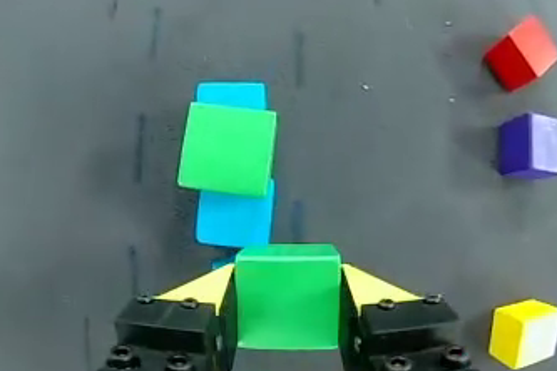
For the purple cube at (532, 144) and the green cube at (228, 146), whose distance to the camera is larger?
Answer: The purple cube is more distant.
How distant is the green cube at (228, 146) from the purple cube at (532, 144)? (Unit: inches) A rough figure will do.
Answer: Approximately 6 inches.
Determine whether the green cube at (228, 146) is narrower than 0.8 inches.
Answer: No.
